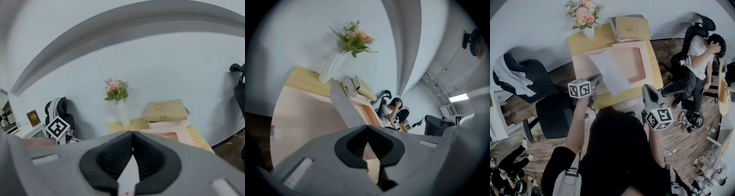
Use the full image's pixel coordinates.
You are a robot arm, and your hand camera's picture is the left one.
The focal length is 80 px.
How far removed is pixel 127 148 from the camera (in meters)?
0.101

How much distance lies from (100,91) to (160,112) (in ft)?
1.578

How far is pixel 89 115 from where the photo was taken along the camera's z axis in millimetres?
775

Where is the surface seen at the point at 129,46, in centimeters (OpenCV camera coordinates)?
(4.2, -36.0, 52.1)

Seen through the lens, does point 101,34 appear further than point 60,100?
No

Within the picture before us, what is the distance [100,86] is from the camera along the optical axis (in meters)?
0.658

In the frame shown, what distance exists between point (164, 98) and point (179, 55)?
34.1 centimetres

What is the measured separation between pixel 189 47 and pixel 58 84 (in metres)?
1.214

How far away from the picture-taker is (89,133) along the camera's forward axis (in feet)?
2.821

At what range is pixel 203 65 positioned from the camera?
16.96 inches

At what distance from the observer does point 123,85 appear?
543mm

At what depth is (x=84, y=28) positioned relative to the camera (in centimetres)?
45.4

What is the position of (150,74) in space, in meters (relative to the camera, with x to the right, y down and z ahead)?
(0.195, -0.167, 0.548)

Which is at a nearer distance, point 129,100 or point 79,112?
point 129,100

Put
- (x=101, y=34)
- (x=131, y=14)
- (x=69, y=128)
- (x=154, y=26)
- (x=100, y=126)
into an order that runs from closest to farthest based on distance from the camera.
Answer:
(x=69, y=128) → (x=131, y=14) → (x=154, y=26) → (x=101, y=34) → (x=100, y=126)

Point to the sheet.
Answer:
(130, 174)

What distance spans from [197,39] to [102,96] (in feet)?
2.861

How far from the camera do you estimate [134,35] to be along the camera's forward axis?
1.602ft
